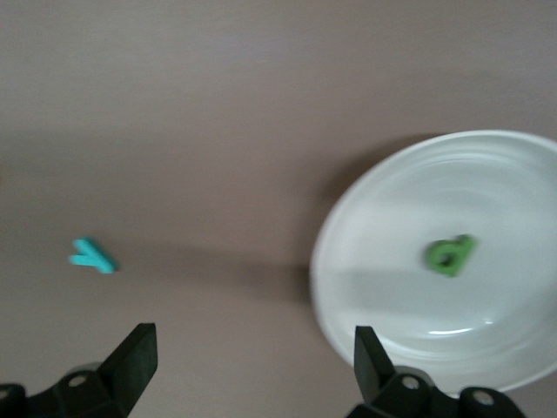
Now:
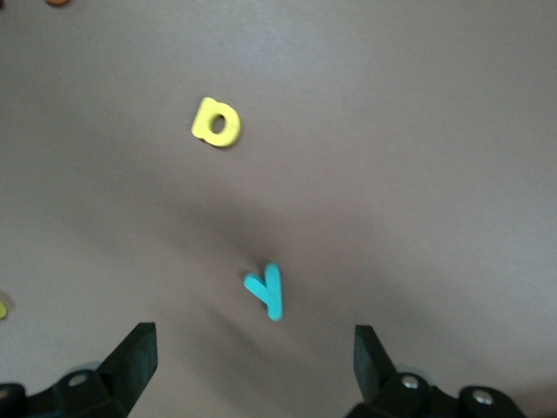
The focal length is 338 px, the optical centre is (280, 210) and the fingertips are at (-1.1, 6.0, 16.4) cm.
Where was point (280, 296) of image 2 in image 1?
[101, 256]
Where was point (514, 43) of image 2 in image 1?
out of view
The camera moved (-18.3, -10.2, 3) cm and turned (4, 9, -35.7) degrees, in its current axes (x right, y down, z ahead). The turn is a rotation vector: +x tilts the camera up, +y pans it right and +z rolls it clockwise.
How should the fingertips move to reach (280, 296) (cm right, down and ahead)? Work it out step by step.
Same point in image 1: (101, 256)
Lens distortion: small
Without the rotation = (101, 256) rotated by (-4, -9, 35.7) degrees = (30, 142)
Parallax in x = 30 - 280 = -250 px
Pixels from centre = 30 - 280 = -250 px
Depth = (focal length * move right - pixels from centre * move ahead) / parallax = (338 * (-18.3) - (-250) * 3) / (-250) = (-6185.4 - (-750)) / (-250) = -5435.4 / (-250) = 21.7 cm
Right of the camera = (x - centre x) * depth / focal length = (280 - 280) * 21.7 / 338 = 0.0 cm
Down from the camera = (y - centre y) * depth / focal length = (296 - 210) * 21.7 / 338 = 5.5 cm
From the fingertips = (right, down, depth) - fingertips = (0.0, 5.5, 21.7) - (-1.1, 6.0, 16.4) = (1.1, -0.5, 5.3) cm
Between the fingers? no
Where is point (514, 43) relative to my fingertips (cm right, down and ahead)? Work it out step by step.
Same point in image 1: out of view, so can't triangulate
Depth ≈ 18.4 cm
Right of the camera ≈ 12.9 cm
Down from the camera ≈ -9.2 cm
From the fingertips = (right, down, depth) - fingertips = (12.9, -9.2, 18.4) - (-1.1, 6.0, 16.4) = (14.0, -15.2, 2.0) cm
Between the fingers? no
